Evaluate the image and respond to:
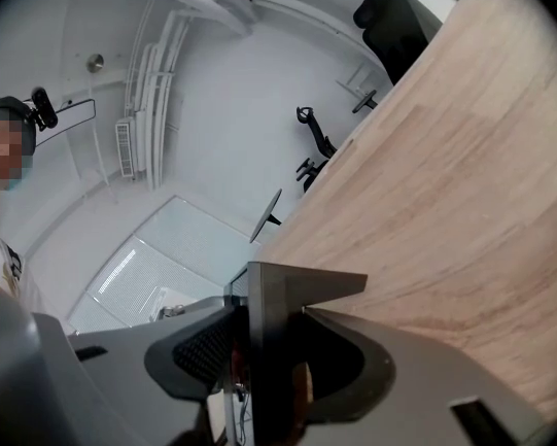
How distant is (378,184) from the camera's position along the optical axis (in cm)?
18.8

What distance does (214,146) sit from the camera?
2.162m

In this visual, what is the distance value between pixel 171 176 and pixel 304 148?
2.572 m

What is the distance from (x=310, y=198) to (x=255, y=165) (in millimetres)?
1982

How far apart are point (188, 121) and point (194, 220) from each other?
5.452 feet

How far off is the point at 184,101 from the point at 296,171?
200.6 cm

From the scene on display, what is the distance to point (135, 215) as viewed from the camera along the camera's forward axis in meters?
1.967

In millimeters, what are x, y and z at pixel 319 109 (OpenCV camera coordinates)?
(501, -1340, 1612)

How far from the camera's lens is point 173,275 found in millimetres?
1854

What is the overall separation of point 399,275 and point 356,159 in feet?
0.872

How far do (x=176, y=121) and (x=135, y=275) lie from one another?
2.446 m

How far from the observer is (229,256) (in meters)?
2.484

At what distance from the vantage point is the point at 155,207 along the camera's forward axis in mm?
2244

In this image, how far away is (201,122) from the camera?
195.4 centimetres

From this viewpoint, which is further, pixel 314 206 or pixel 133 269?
pixel 133 269

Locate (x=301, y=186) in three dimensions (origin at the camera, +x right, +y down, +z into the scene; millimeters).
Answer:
(337, -534, 2279)

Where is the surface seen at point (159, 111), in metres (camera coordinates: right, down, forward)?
(-1.625, -1.593, 1.566)

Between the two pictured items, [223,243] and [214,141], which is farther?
[223,243]

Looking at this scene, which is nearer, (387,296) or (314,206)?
(387,296)

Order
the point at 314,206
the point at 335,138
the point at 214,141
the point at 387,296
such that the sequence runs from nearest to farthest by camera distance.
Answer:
1. the point at 387,296
2. the point at 314,206
3. the point at 335,138
4. the point at 214,141

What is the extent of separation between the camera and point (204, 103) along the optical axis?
1.781m

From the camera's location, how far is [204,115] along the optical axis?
1.892 metres

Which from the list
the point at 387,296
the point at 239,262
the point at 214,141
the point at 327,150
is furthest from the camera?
the point at 239,262
